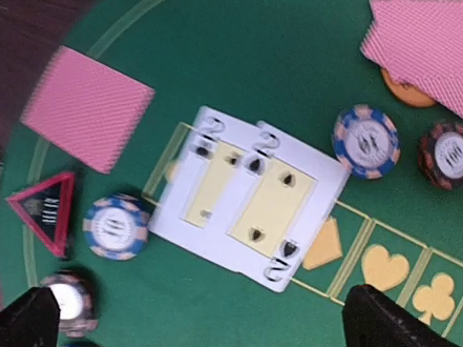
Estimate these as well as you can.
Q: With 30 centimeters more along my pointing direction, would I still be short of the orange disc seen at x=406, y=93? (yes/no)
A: No.
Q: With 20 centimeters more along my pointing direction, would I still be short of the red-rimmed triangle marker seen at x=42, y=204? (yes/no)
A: No.
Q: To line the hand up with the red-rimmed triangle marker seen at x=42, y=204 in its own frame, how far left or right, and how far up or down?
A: Left by 11.0 centimeters, down by 5.8 centimeters.
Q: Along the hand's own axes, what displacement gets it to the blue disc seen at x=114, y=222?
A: Left by 5.3 centimeters, down by 5.6 centimeters, forward by 10.8 centimeters.
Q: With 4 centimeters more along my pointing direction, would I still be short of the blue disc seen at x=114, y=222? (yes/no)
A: Yes.
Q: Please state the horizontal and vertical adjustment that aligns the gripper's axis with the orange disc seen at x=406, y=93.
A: Right by 13.3 centimeters, up by 2.3 centimeters.
